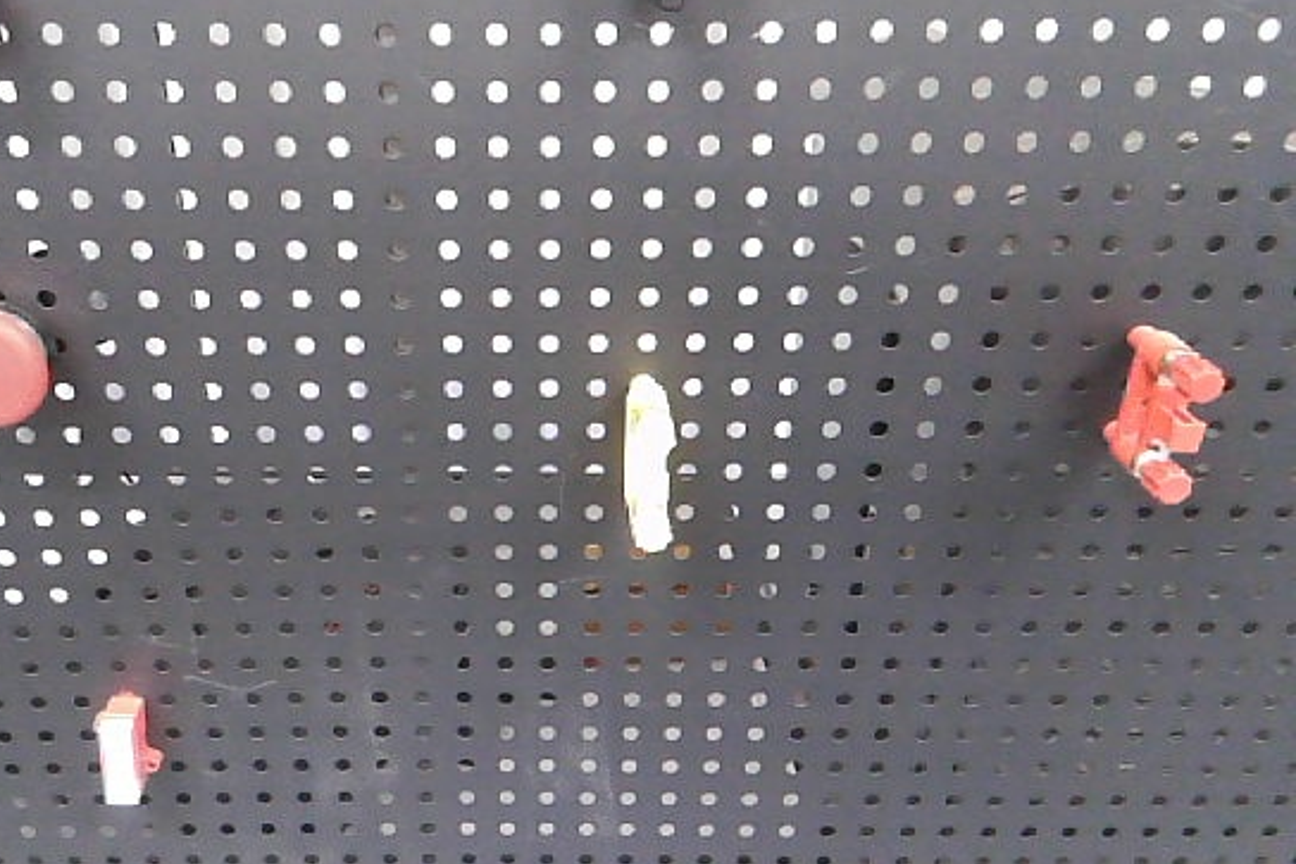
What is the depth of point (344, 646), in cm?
43.0
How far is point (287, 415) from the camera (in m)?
0.39
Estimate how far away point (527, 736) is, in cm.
44.8
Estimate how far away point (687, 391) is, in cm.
38.7
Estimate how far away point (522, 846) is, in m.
0.47
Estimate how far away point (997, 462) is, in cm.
40.3
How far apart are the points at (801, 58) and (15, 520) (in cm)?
30.0
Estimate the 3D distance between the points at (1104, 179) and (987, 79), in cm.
5.0
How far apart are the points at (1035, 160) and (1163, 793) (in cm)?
26.1
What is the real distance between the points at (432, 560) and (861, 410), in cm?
15.6
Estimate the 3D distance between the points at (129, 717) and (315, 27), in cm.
25.5
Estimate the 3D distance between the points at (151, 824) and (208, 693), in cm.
7.3
